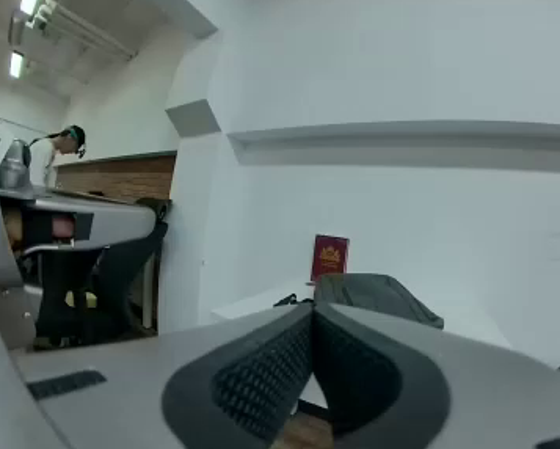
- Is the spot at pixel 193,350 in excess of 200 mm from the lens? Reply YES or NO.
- NO
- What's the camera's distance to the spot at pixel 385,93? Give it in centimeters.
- Approximately 84.6 cm.
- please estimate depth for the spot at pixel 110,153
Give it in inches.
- About 89.0 in from the camera.
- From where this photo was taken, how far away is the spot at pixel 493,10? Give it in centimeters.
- The camera is 54.6 cm from the spot at pixel 493,10.
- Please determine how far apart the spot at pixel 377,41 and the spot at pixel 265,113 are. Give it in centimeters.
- Roughly 68.0 cm in a straight line.
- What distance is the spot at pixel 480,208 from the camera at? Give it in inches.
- The depth is 30.8 in.
